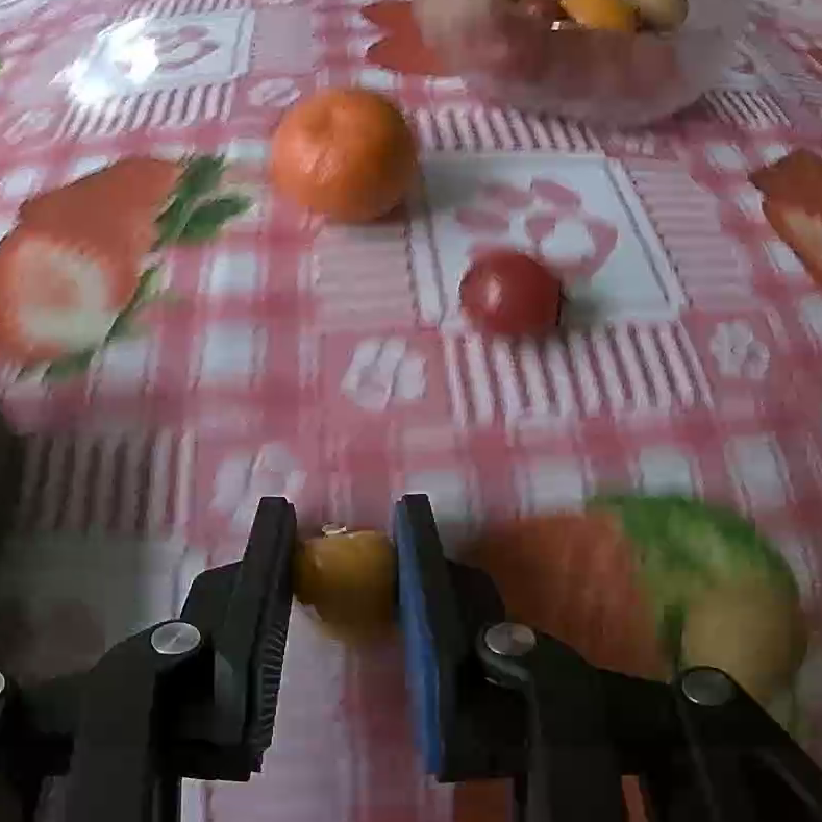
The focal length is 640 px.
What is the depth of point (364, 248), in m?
0.178
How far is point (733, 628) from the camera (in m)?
0.095
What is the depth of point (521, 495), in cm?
13.5
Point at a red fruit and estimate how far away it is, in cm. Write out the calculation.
Location: (508, 294)
Edge pixels: (459, 293), (563, 293)
Size in pixels = 563 - 459 = 104 px
Physical size ≈ 2.5 cm
Depth = focal length * physical size / size in pixels = 640 * 2.5 / 104 = 15.4 cm
